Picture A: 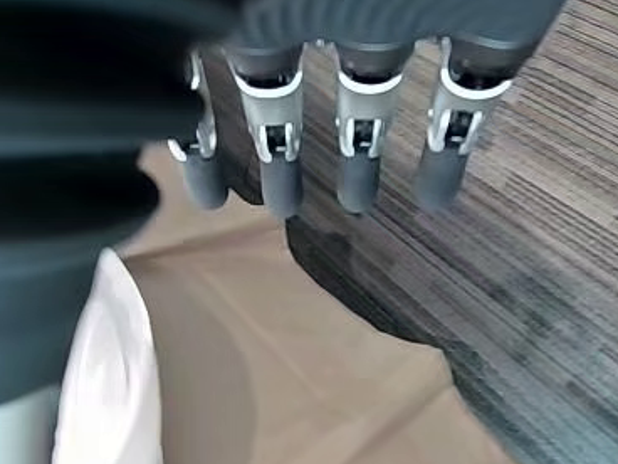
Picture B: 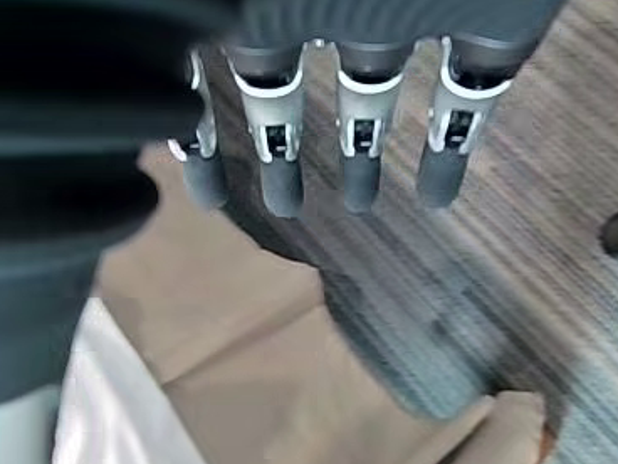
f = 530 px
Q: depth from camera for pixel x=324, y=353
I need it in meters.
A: 0.521
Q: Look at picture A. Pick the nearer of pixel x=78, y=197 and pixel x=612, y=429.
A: pixel x=78, y=197
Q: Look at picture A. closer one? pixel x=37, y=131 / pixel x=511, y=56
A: pixel x=37, y=131
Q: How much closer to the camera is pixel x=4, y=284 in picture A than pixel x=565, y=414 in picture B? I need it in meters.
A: 0.543
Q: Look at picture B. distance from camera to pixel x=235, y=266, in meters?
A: 0.532
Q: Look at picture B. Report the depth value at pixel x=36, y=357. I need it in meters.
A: 0.067
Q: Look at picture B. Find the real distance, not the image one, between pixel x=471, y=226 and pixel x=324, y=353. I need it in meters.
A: 0.257
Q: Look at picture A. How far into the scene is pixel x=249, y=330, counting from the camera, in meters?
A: 0.523
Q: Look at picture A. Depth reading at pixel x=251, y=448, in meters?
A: 0.418
